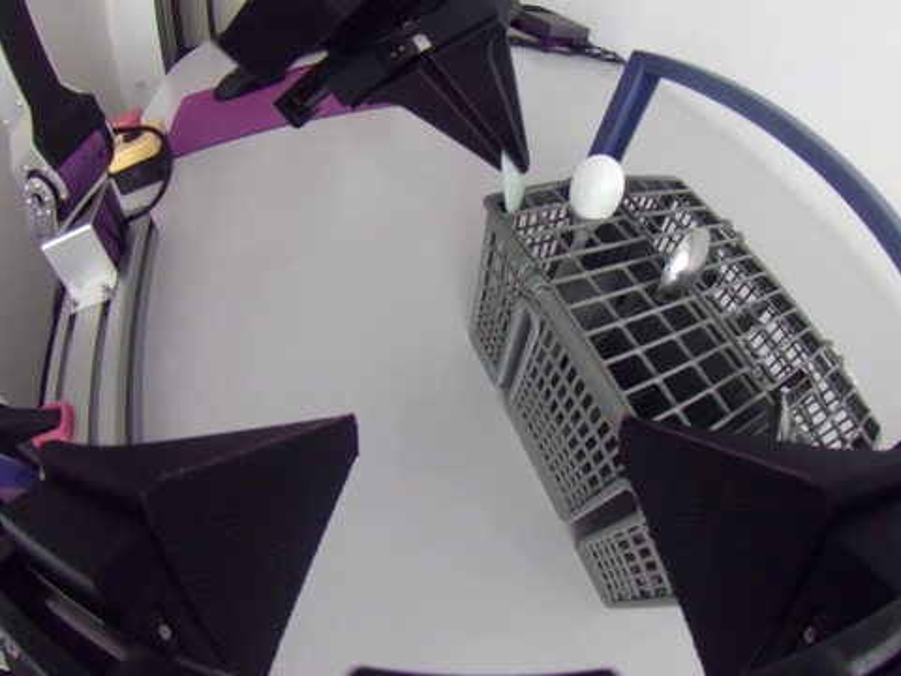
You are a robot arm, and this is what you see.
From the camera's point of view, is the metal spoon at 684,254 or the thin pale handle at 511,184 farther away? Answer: The thin pale handle sits farther back.
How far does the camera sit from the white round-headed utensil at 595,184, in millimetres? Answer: Roughly 202 millimetres from the viewpoint.
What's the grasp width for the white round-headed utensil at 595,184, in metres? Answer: Approximately 0.028 metres.
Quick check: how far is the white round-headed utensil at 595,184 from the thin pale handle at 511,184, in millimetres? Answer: Roughly 43 millimetres.
